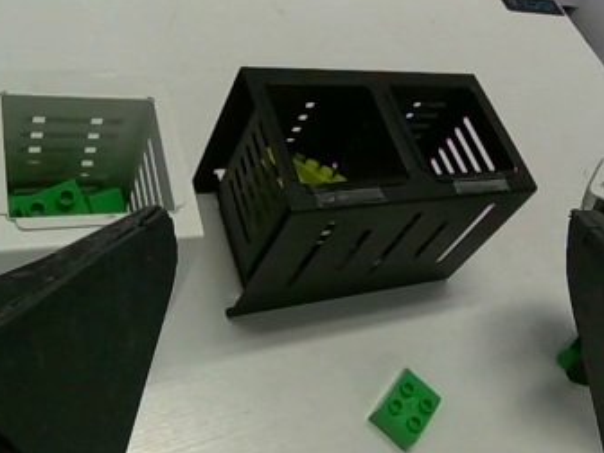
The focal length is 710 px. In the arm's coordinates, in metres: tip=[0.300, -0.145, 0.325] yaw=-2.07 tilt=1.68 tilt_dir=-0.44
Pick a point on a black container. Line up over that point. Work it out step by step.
Black container: at (464, 182)
Going straight down, the gripper lands: below the picture
Offset right in the picture ~ 0.140 m
Offset up in the picture ~ 0.218 m
Picture right, in the arm's axes = (cos(yaw), sin(yaw)) = (cos(-2.07), sin(-2.07)) = (-0.479, -0.878)
Picture up, in the arm's axes = (-sin(yaw), cos(yaw)) = (0.878, -0.479)
Move = offset right * picture right + offset up * picture up = 0.140 * (-0.479, -0.878) + 0.218 * (0.878, -0.479) = (0.124, -0.227) m
Goal = tip + move = (0.300, -0.145) + (0.124, -0.227) = (0.424, -0.372) m
Distance to move = sqrt(0.124**2 + (-0.227)**2) = 0.259 m
Lined up to begin with (within 0.02 m)? 0.259 >= 0.02, so no
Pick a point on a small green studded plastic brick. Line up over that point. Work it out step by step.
Small green studded plastic brick: at (403, 412)
Going straight down, the gripper lands: below the picture
Offset right in the picture ~ 0.155 m
Offset up in the picture ~ 0.116 m
Picture right, in the arm's axes = (cos(yaw), sin(yaw)) = (cos(-2.07), sin(-2.07)) = (-0.479, -0.878)
Picture up, in the arm's axes = (-sin(yaw), cos(yaw)) = (0.878, -0.479)
Move = offset right * picture right + offset up * picture up = 0.155 * (-0.479, -0.878) + 0.116 * (0.878, -0.479) = (0.028, -0.192) m
Goal = tip + move = (0.300, -0.145) + (0.028, -0.192) = (0.328, -0.337) m
Distance to move = sqrt(0.028**2 + (-0.192)**2) = 0.194 m
Lined up to begin with (within 0.02 m)? 0.194 >= 0.02, so no
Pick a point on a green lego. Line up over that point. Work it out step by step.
Green lego: at (65, 200)
Going straight down, the gripper lands: below the picture
Offset right in the picture ~ -0.082 m
Offset up in the picture ~ 0.161 m
Picture right, in the arm's axes = (cos(yaw), sin(yaw)) = (cos(-2.07), sin(-2.07)) = (-0.479, -0.878)
Picture up, in the arm's axes = (-sin(yaw), cos(yaw)) = (0.878, -0.479)
Move = offset right * picture right + offset up * picture up = -0.082 * (-0.479, -0.878) + 0.161 * (0.878, -0.479) = (0.181, -0.005) m
Goal = tip + move = (0.300, -0.145) + (0.181, -0.005) = (0.481, -0.150) m
Distance to move = sqrt(0.181**2 + (-0.005)**2) = 0.181 m
Lined up to begin with (within 0.02 m)? 0.181 >= 0.02, so no
